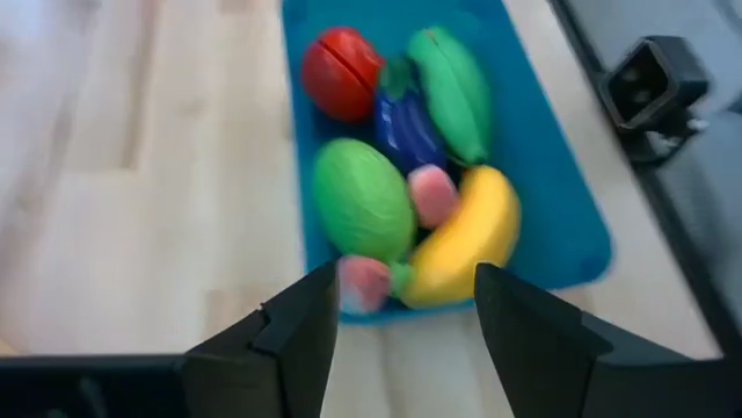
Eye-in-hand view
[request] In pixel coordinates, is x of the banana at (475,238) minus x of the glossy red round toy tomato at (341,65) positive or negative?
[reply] Positive
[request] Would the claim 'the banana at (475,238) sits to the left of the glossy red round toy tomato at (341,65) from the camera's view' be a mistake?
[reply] Yes
